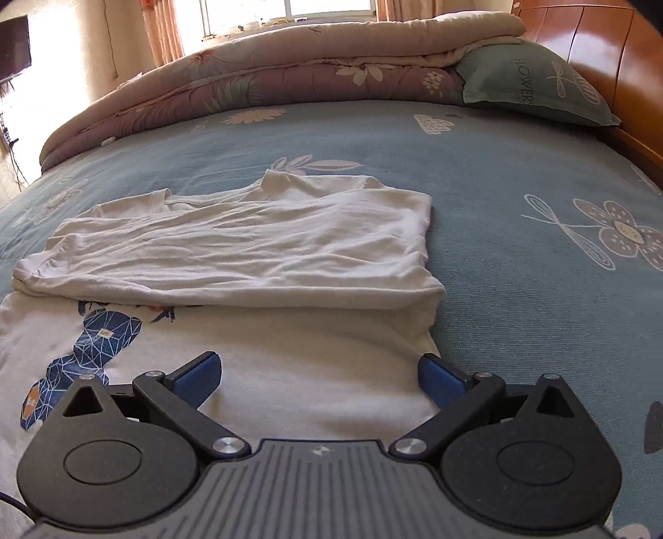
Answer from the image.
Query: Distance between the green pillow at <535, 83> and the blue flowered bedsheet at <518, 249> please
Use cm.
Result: 57.7 centimeters.
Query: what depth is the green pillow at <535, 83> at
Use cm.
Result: 44.7 centimeters.
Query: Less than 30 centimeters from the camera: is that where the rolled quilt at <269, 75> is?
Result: No.
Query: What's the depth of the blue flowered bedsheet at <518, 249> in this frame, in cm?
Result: 20.8 centimeters.
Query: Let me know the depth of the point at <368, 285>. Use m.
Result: 0.165 meters.
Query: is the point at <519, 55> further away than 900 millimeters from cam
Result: No.
